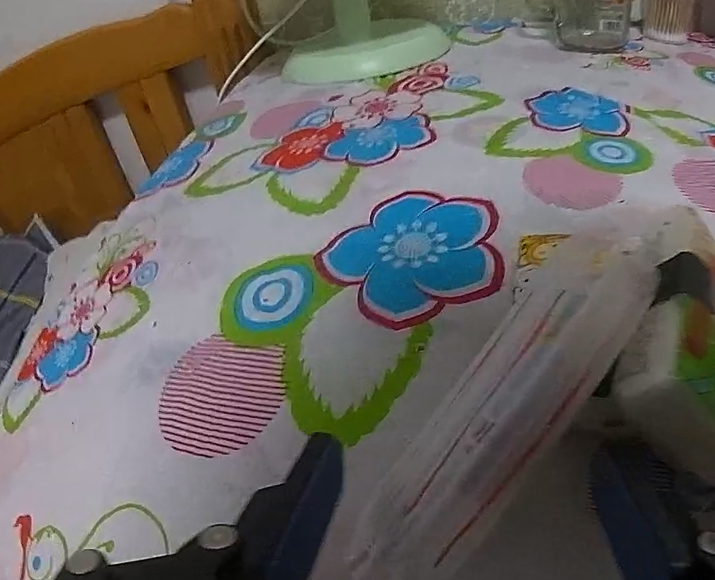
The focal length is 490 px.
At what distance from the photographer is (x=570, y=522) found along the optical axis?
0.382 ft

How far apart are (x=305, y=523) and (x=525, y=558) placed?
66 millimetres

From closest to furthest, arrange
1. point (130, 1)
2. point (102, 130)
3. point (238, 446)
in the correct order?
point (238, 446)
point (130, 1)
point (102, 130)

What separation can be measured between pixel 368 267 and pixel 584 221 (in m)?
0.102

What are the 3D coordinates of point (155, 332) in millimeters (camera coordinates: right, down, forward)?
(-97, 18, 218)

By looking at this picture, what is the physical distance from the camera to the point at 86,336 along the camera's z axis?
0.756ft

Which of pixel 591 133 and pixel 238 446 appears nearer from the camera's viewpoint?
pixel 238 446

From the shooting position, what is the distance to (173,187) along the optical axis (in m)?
0.328

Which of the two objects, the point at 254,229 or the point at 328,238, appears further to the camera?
the point at 254,229

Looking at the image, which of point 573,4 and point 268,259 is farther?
point 573,4

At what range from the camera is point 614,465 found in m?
0.085

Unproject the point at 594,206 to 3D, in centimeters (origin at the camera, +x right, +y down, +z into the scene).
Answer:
(11.3, -4.2, 21.5)

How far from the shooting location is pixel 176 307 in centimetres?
22.7

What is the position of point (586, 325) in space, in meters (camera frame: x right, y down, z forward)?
(0.048, 0.007, 0.095)

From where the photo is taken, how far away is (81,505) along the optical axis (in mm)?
157

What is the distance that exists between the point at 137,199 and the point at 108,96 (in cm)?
43.0

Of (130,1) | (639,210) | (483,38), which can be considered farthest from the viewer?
(130,1)

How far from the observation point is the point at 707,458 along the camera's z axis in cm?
9.7

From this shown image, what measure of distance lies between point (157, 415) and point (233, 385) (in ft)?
0.115

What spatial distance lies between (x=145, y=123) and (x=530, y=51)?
525 mm

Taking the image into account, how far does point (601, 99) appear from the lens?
30.4cm

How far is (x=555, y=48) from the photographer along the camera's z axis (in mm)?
411

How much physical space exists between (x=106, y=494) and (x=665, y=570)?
0.181 meters
